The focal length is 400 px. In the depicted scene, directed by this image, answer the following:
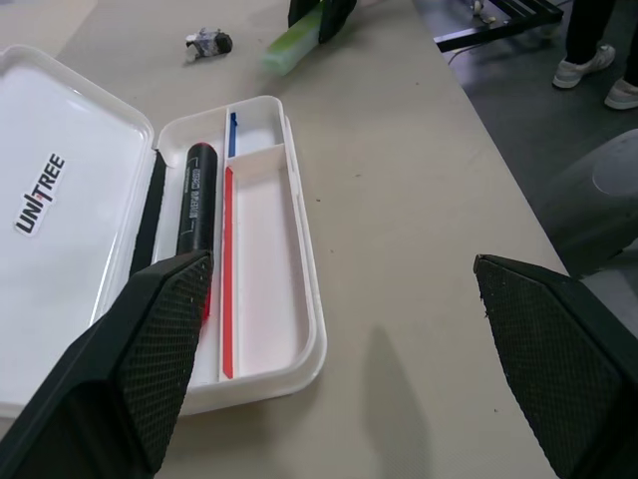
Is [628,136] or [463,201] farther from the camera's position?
[628,136]

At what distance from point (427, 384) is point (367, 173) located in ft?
0.371

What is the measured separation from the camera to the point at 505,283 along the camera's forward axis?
0.089 m

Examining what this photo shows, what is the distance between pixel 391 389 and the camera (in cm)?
13.6

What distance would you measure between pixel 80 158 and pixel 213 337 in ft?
0.416

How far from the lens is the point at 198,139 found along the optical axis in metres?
0.254

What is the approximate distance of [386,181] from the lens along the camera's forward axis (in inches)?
7.92

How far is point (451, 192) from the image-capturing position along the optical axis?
188 mm

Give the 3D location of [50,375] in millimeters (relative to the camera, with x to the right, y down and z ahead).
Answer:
(-40, 20, 58)

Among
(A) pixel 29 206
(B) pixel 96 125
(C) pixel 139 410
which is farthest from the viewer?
(B) pixel 96 125

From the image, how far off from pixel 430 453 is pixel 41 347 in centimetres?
14.6

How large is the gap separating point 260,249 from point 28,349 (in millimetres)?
99

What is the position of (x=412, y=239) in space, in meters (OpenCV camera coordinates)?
(0.041, -0.001, 0.174)

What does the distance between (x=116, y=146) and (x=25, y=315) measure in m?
0.117

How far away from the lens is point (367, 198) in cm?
19.6

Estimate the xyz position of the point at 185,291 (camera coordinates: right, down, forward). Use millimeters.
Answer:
(-29, 11, 84)

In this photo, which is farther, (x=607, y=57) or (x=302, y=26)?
(x=607, y=57)

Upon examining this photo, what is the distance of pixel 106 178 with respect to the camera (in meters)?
0.213

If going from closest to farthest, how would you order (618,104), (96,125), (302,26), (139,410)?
(139,410), (96,125), (302,26), (618,104)

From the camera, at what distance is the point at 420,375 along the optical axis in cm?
13.6

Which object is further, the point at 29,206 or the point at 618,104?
the point at 618,104

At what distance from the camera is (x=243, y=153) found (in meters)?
0.235
